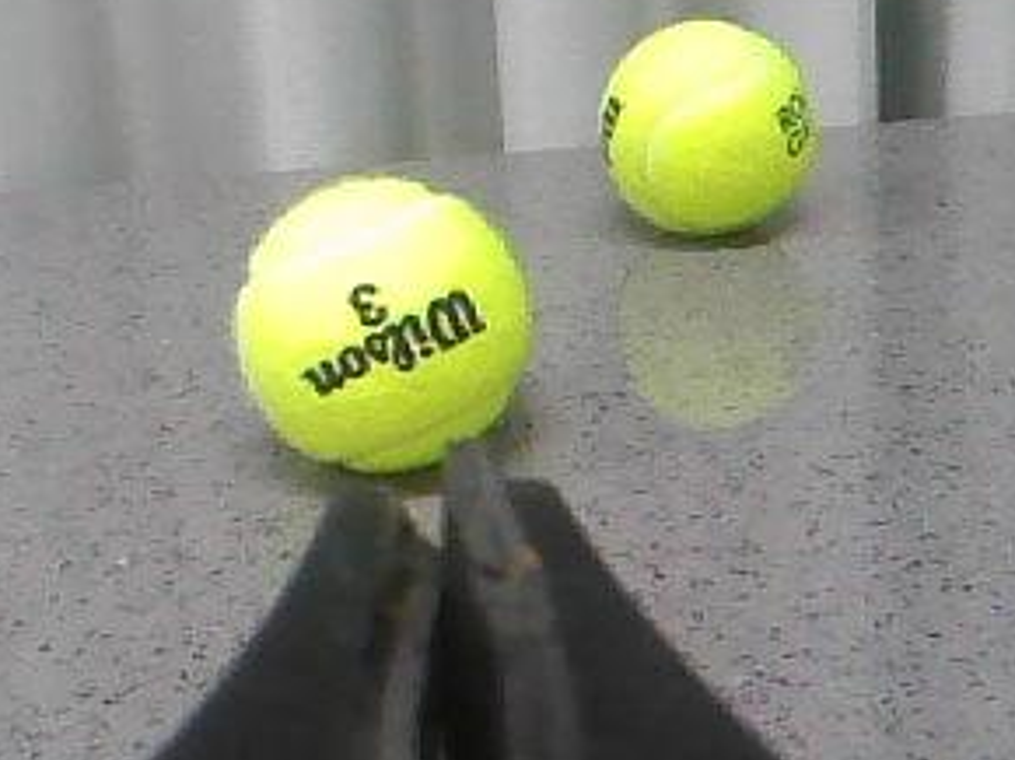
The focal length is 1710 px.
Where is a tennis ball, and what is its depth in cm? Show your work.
Pixel: (386, 299)
Opposite edges: (236, 325), (530, 325)
Size in pixels = 530 - 236 = 294 px
Real size: about 6.7 cm
Distance = focal length * real size / size in pixels = 1710 * 6.7 / 294 = 39.0 cm
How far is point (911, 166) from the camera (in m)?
0.609
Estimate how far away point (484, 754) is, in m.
0.095
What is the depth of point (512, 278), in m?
0.395
